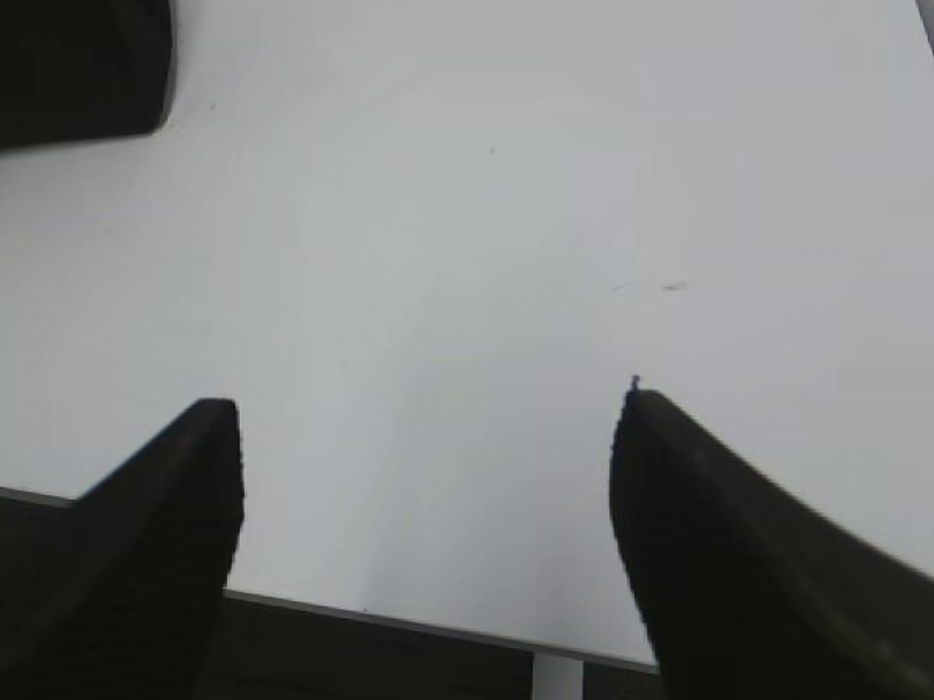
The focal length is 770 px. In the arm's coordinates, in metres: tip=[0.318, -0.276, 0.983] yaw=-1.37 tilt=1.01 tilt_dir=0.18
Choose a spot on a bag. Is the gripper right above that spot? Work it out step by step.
Bag: at (44, 43)
Spot straight below the gripper: (404, 669)
Error right in the picture: about -0.182 m
Error up in the picture: about 0.277 m
Picture right, in the arm's axes = (cos(yaw), sin(yaw)) = (cos(-1.37), sin(-1.37)) = (0.199, -0.980)
Picture up, in the arm's axes = (-sin(yaw), cos(yaw)) = (0.980, 0.199)
Move = error right * picture right + error up * picture up = -0.182 * (0.199, -0.980) + 0.277 * (0.980, 0.199) = (0.235, 0.233) m
Target = tip + move = (0.318, -0.276) + (0.235, 0.233) = (0.553, -0.043) m
Length of the move = sqrt(0.235^2 + 0.233^2) = 0.331 m
Lined up (within 0.02 m)? 0.331 >= 0.02, so no
